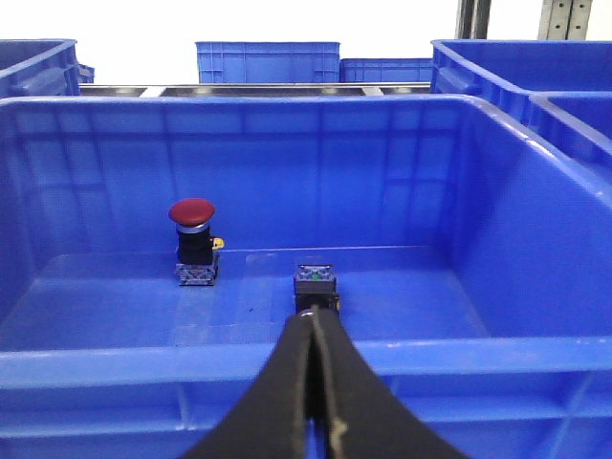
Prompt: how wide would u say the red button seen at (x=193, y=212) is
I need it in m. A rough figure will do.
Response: Something like 0.04 m.

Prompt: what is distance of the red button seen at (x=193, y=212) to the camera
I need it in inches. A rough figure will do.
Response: Looks like 16 in.

